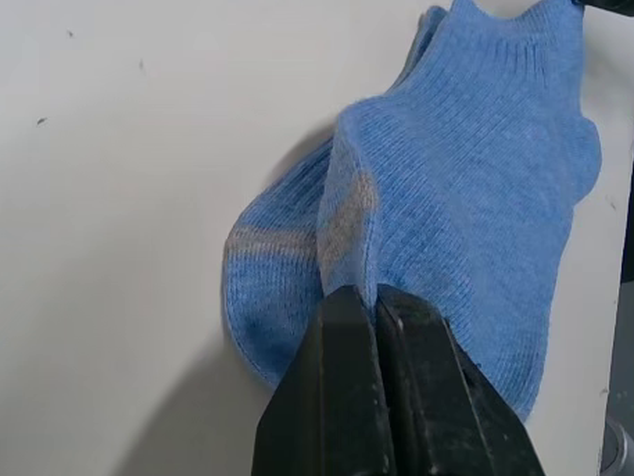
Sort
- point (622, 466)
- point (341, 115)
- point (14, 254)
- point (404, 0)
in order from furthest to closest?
point (622, 466) → point (404, 0) → point (341, 115) → point (14, 254)

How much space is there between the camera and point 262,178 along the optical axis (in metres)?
0.136

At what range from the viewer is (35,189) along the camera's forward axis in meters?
0.105

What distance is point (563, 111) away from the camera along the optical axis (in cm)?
21.2

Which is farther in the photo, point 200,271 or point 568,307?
point 568,307

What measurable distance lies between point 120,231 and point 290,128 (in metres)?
0.060

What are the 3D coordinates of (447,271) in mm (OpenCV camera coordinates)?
(30, 8, 128)

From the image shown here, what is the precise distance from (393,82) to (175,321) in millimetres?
123

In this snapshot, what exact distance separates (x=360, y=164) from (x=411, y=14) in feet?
0.458

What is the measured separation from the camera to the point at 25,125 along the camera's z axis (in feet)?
0.363

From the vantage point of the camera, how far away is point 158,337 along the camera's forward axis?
0.334 feet

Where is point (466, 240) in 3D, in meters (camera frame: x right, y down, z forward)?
(0.038, 0.001, 0.139)

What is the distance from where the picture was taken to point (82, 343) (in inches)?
3.72

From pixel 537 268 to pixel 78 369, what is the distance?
127mm

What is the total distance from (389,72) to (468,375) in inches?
5.72

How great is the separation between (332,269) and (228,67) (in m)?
0.075

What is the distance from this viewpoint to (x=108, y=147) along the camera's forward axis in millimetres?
118

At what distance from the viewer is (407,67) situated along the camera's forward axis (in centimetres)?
19.8

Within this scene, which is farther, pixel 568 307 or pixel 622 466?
pixel 622 466

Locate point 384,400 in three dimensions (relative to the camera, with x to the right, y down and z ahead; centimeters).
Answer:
(0.8, 1.9, 6.4)

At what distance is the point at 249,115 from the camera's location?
146 mm

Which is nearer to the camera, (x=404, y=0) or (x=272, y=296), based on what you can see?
(x=272, y=296)

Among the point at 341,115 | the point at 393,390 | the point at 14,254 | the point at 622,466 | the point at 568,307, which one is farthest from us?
the point at 622,466
